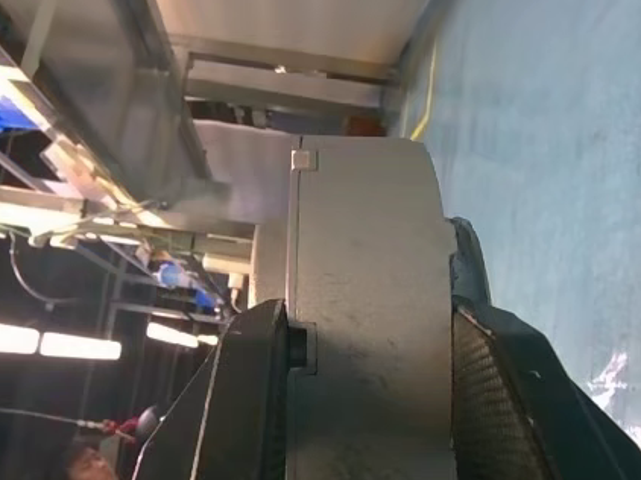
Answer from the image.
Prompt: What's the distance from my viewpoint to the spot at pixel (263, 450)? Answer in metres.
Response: 0.064 metres

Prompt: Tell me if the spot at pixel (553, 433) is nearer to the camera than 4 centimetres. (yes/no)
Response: no

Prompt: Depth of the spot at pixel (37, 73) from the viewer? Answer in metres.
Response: 0.603 metres

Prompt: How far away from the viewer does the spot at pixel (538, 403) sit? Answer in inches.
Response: 2.7 inches

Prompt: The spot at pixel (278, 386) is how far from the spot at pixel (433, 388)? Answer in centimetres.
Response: 2.6 centimetres

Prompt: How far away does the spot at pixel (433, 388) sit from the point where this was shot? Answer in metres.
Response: 0.086 metres

